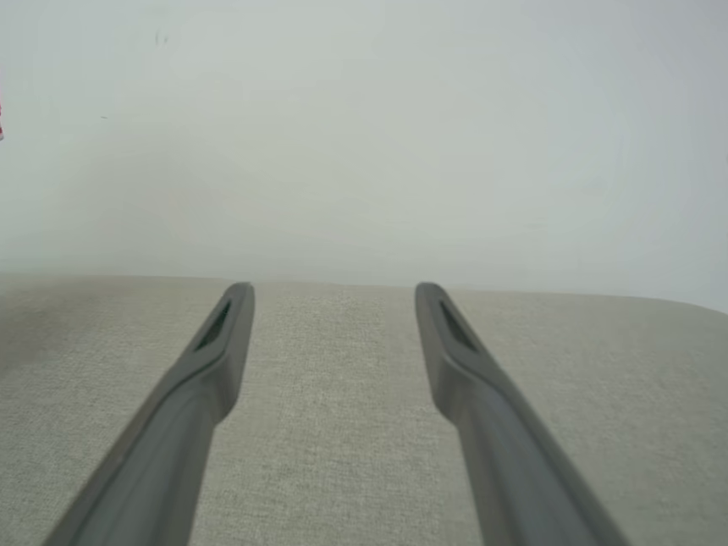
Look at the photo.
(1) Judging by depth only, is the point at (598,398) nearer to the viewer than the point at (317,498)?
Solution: No.
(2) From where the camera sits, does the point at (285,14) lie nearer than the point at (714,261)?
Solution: Yes.
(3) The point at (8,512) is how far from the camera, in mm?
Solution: Depth: 209 millimetres.
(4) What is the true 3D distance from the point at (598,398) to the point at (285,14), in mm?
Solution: 494 millimetres or so.
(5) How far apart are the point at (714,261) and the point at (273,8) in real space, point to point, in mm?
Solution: Somewhere around 658 millimetres.
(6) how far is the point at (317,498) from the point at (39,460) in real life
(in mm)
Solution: I get 177 millimetres.
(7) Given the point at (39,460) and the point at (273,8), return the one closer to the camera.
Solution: The point at (39,460) is the nearer one.
